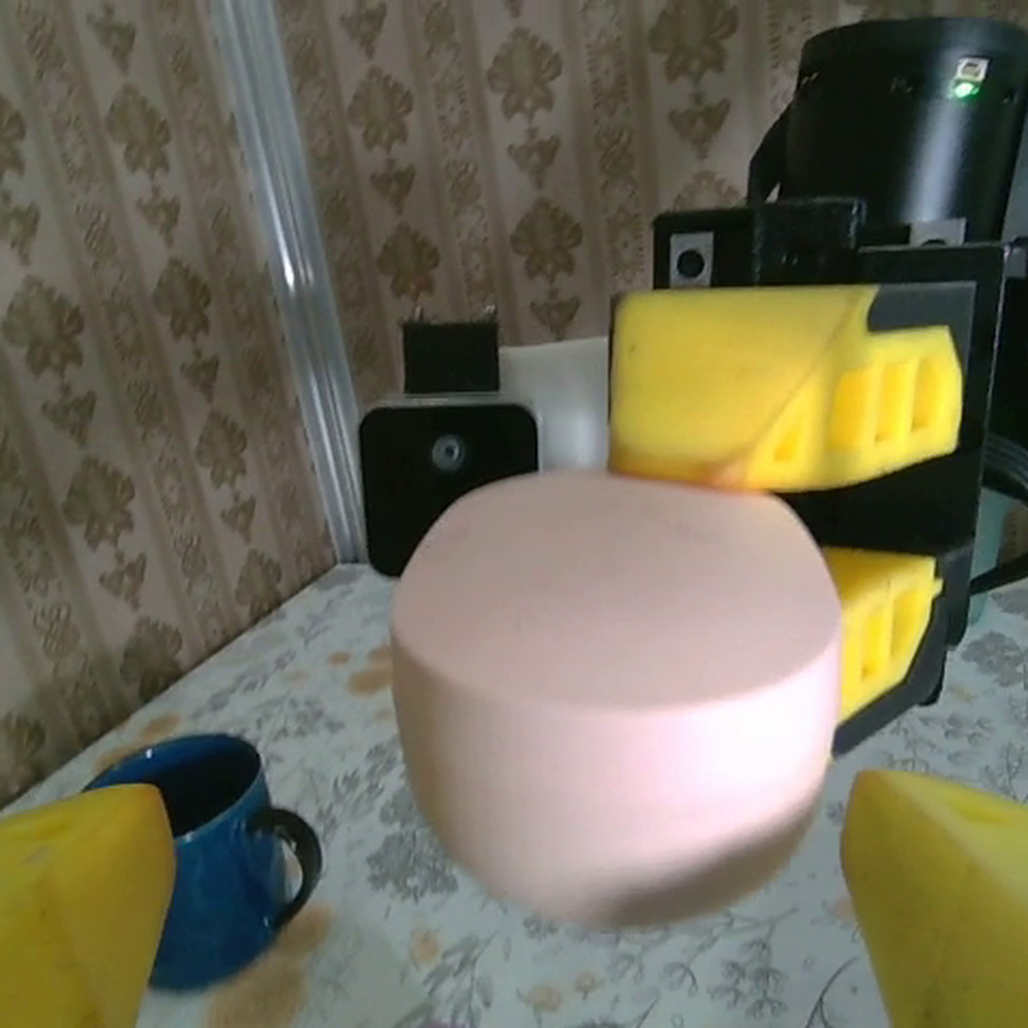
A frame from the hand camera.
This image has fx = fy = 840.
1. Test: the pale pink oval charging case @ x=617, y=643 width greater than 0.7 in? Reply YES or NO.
YES
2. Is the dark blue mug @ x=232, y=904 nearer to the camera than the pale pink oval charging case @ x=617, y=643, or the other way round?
pale pink oval charging case
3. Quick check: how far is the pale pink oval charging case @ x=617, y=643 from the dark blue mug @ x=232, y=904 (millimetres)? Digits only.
372
